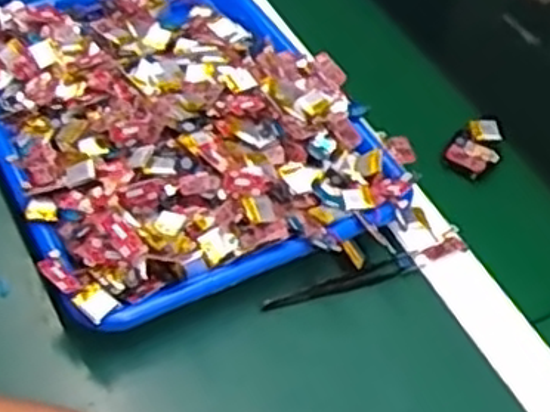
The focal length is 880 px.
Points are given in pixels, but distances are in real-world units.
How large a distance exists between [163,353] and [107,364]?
3.6 cm

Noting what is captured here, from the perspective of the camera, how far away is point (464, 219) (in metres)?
0.630

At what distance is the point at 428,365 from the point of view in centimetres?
58.0

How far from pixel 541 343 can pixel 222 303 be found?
20.8 cm

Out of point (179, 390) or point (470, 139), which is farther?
point (470, 139)

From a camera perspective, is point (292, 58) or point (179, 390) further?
point (292, 58)

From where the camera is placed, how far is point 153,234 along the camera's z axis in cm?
53.0

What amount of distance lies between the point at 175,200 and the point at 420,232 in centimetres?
17.6

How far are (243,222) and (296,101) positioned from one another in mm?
124

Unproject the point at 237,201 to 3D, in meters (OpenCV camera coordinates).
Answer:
(-0.024, -0.003, 0.553)

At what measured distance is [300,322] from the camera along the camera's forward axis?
1.887ft

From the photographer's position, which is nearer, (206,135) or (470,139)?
(206,135)

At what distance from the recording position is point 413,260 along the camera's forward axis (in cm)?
59.6

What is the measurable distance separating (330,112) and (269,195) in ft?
0.309

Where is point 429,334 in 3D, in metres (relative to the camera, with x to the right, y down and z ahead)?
(0.101, 0.084, 0.582)

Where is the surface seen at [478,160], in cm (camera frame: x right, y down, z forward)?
(15.3, -3.4, 66.2)

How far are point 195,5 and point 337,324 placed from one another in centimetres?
32.2

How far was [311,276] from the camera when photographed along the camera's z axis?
57.3 cm

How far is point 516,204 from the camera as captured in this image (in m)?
0.639

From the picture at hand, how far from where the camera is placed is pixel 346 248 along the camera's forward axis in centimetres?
57.8

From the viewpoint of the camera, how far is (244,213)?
0.554m
